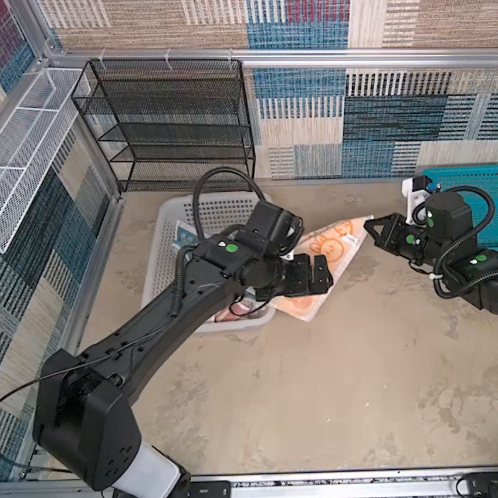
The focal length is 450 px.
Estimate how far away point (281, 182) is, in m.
1.26
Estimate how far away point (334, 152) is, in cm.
120.6
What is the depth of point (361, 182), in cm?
126.1
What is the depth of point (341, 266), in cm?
86.3
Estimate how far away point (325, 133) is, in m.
1.16
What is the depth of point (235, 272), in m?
0.56
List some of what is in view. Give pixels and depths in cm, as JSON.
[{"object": "black wire shelf rack", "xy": [186, 128], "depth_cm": 113.0}]
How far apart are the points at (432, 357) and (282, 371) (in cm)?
30.6
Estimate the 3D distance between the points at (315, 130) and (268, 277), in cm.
58.4
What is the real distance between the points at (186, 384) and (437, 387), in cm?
49.6
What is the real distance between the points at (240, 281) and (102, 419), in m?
0.22
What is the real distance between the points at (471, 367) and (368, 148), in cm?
59.9
